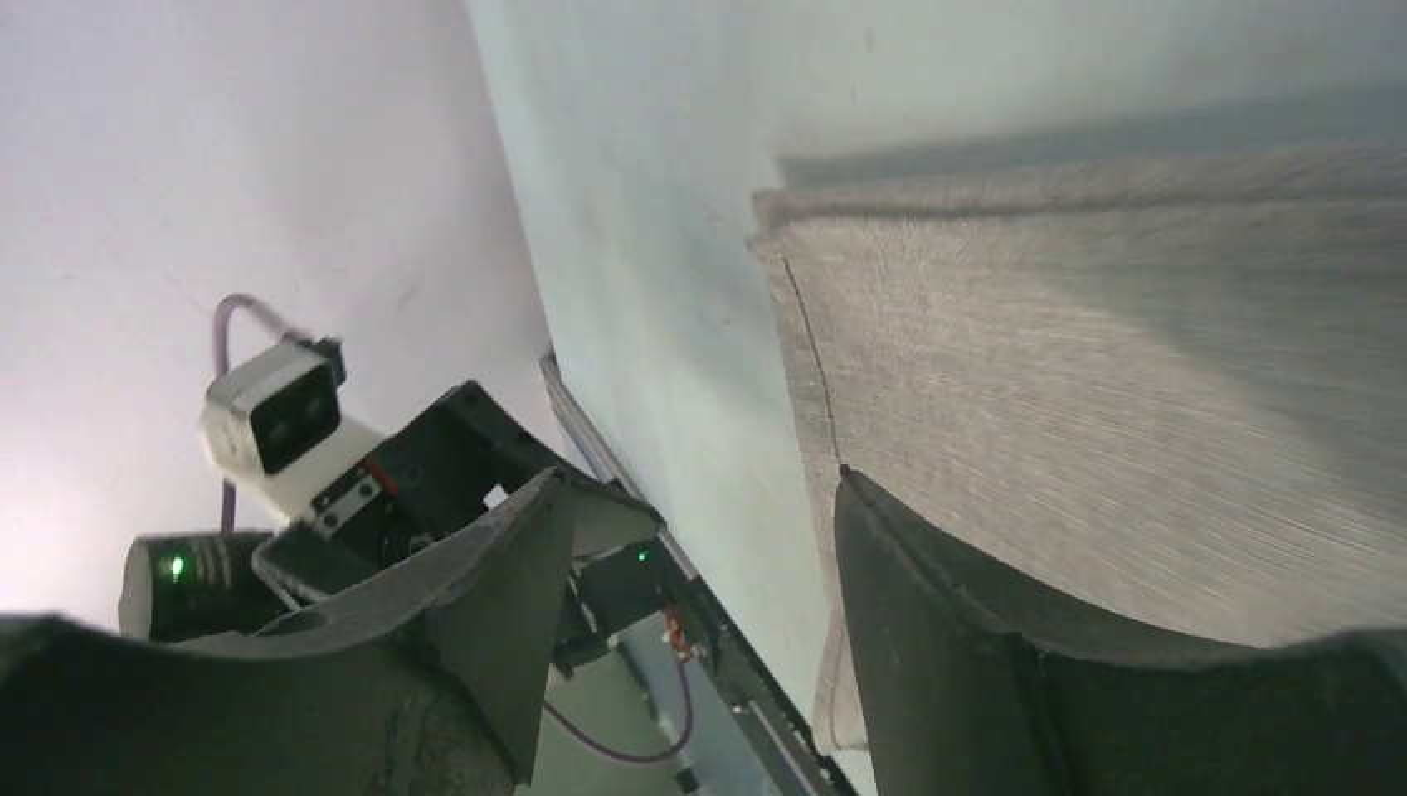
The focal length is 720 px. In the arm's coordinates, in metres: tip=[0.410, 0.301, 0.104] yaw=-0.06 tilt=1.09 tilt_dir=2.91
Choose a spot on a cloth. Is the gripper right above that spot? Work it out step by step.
Cloth: pixel (1097, 339)
Going straight down, the gripper lands at: (1006, 356)
Error right in the picture: about 0.020 m
Error up in the picture: about 0.019 m
Picture right, in the arm's axes = (cos(yaw), sin(yaw)) = (cos(-0.06), sin(-0.06)) = (0.998, -0.060)
Picture up, in the arm's axes = (-sin(yaw), cos(yaw)) = (0.060, 0.998)
Move = error right * picture right + error up * picture up = 0.020 * (0.998, -0.060) + 0.019 * (0.060, 0.998) = (0.021, 0.018) m
Goal = tip + move = (0.410, 0.301) + (0.021, 0.018) = (0.431, 0.319) m
Length of the move = sqrt(0.021^2 + 0.018^2) = 0.028 m
Lined up (within 0.02 m)? 0.028 >= 0.02, so no
